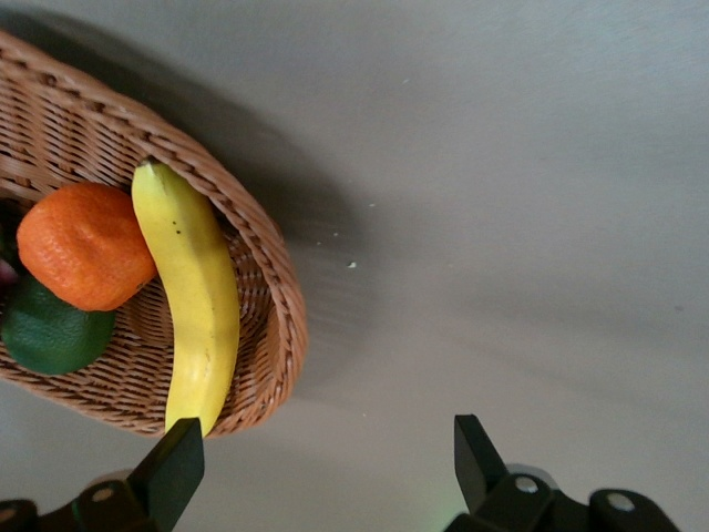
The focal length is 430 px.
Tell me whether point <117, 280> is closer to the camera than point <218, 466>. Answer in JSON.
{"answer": true}
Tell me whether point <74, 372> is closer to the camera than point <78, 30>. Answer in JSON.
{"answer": false}
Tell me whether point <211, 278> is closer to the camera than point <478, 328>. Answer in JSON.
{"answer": true}
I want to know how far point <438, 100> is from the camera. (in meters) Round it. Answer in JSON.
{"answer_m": 0.24}
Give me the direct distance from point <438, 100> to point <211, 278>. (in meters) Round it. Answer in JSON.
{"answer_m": 0.16}
